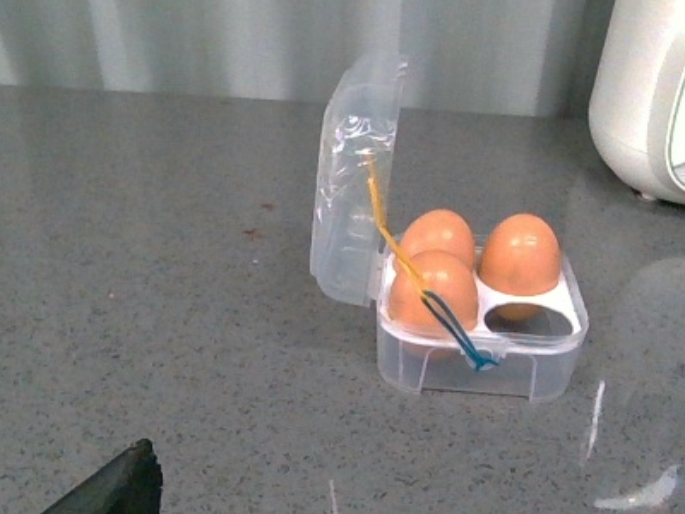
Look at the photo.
Operator: Estimate depth: the box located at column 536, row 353. In inches, please. Leave out the unit.
Robot: 12.1
Operator: Say whether the egg located at column 440, row 230 is less than 20in from the pincer tips. True or false?
Robot: true
Operator: How far left or right of the fingertips is the box in inches? Leave out the unit. Use signs: + is right.
Robot: 2.5
